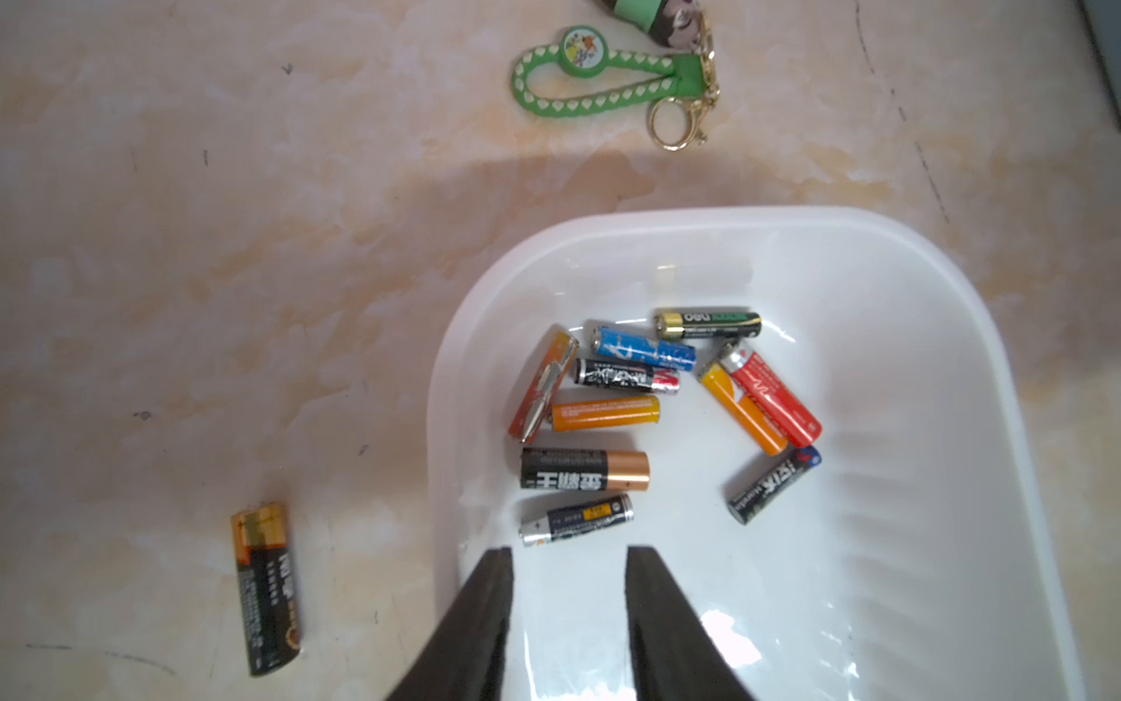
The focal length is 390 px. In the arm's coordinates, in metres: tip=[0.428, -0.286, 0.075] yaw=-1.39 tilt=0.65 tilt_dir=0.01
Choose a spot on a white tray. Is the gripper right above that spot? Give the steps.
White tray: pixel (911, 243)
Going straight down, the gripper lands at: (545, 514)
Offset right in the picture ≈ 0.109 m
Offset up in the picture ≈ 0.084 m
Picture right, in the arm's axes = (cos(yaw), sin(yaw)) = (cos(-1.39), sin(-1.39)) = (0.180, -0.984)
Picture up, in the arm's axes = (-sin(yaw), cos(yaw)) = (0.984, 0.180)
Move = offset right * picture right + offset up * picture up = 0.109 * (0.180, -0.984) + 0.084 * (0.984, 0.180) = (0.102, -0.092) m
Target = tip + move = (0.428, -0.286) + (0.102, -0.092) = (0.530, -0.378) m
Length of the move = sqrt(0.102^2 + (-0.092)^2) = 0.137 m
Lined up (within 0.02 m)? 0.137 >= 0.02, so no
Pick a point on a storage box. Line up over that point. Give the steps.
Storage box: pixel (848, 285)
Going straight down, the gripper lands at: (545, 514)
Offset right in the picture ≈ 0.111 m
Offset up in the picture ≈ 0.080 m
Picture right, in the arm's axes = (cos(yaw), sin(yaw)) = (cos(-1.39), sin(-1.39)) = (0.180, -0.984)
Picture up, in the arm's axes = (-sin(yaw), cos(yaw)) = (0.984, 0.180)
Move = offset right * picture right + offset up * picture up = 0.111 * (0.180, -0.984) + 0.080 * (0.984, 0.180) = (0.099, -0.095) m
Target = tip + move = (0.428, -0.286) + (0.099, -0.095) = (0.527, -0.381) m
Length of the move = sqrt(0.099^2 + (-0.095)^2) = 0.137 m
Already lined up (within 0.02 m)? 0.137 >= 0.02, so no
